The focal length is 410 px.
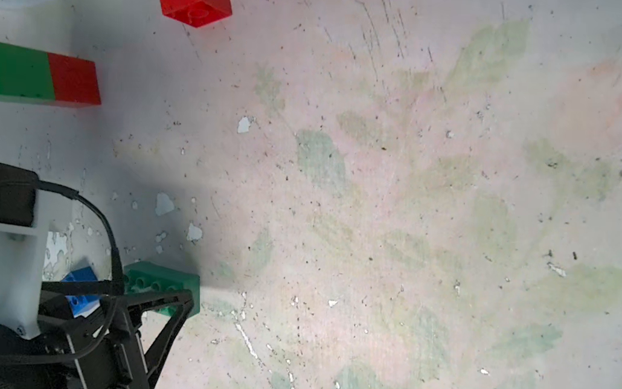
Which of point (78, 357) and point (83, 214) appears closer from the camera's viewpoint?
point (78, 357)

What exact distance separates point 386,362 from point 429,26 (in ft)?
0.69

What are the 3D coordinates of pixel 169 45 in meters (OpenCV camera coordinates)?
(-0.105, -0.101, 0.334)

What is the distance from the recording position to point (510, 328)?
0.25 metres

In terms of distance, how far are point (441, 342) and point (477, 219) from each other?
8.3 centimetres

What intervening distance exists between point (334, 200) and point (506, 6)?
0.484 feet

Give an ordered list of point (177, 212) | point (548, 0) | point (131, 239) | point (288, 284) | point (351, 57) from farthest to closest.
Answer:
point (131, 239) > point (177, 212) > point (288, 284) > point (351, 57) > point (548, 0)

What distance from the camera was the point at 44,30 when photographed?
387mm

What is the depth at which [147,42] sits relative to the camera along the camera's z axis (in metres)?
0.34

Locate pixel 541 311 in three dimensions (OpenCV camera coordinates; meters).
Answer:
(0.144, 0.068, 0.237)

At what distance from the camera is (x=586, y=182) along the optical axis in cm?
22.3

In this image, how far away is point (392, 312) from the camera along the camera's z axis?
278mm

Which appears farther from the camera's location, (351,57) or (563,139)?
(351,57)

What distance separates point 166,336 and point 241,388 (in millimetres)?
99

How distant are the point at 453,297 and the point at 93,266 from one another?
331 mm

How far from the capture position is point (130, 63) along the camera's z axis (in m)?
0.35

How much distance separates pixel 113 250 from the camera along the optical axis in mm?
331

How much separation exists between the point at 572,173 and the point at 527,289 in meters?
0.07

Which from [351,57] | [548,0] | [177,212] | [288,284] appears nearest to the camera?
[548,0]

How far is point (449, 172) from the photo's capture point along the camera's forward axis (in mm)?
255

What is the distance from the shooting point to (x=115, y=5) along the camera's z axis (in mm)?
352

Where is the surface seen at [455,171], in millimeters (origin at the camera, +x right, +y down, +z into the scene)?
(91, -12, 253)
